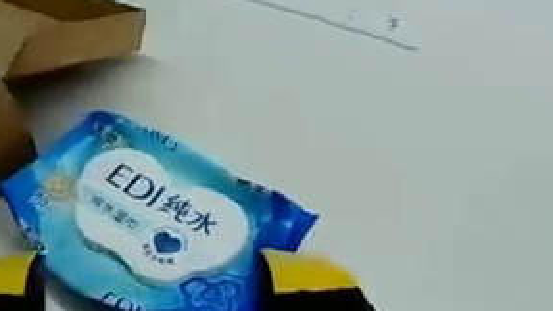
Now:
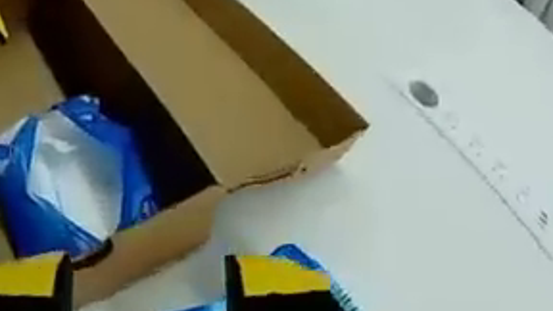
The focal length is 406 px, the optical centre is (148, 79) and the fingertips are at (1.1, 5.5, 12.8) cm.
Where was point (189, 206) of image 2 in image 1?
out of view
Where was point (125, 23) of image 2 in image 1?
out of view
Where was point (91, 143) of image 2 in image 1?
out of view
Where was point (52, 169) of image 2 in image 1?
out of view
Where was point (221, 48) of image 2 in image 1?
[26, 15]
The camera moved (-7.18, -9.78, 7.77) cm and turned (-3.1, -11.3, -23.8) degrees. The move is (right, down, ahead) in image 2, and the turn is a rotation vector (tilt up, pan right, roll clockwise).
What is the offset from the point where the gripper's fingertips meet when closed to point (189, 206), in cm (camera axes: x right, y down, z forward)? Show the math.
In image 1: out of view, so can't triangulate
Depth by eye ≈ 18.5 cm
Right of the camera ≈ 1.9 cm
Down from the camera ≈ 6.0 cm
Offset = (right, down, depth) - fingertips = (1.9, 6.0, 18.5) - (1.1, 5.5, 12.8) = (0.8, 0.5, 5.7) cm
Would the fingertips close on that exact spot? no
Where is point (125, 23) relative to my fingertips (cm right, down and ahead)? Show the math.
In image 1: out of view, so can't triangulate
Depth by eye ≈ 30.1 cm
Right of the camera = (x - centre x) * depth / focal length = (125 - 148) * 30.1 / 406 = -1.7 cm
Down from the camera = (y - centre y) * depth / focal length = (23 - 79) * 30.1 / 406 = -4.2 cm
Offset = (right, down, depth) - fingertips = (-1.7, -4.2, 30.1) - (1.1, 5.5, 12.8) = (-2.8, -9.7, 17.3) cm
Would the fingertips close on that exact spot? no
